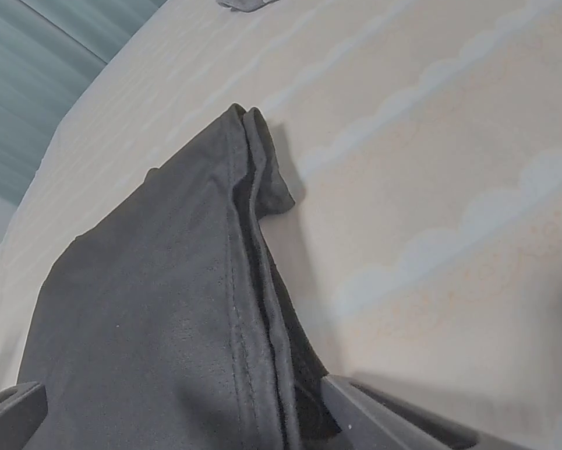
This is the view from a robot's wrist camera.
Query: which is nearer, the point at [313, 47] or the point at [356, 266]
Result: point at [356, 266]
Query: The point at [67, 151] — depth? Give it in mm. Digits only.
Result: 647
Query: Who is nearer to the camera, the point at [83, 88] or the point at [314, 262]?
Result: point at [314, 262]
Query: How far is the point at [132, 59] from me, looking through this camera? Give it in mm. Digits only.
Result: 692
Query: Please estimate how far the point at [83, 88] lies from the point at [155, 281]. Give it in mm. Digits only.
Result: 1804
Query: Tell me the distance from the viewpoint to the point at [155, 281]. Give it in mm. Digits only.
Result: 160
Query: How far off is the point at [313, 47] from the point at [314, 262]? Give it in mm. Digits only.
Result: 174
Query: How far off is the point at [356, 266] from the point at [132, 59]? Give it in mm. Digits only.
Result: 840
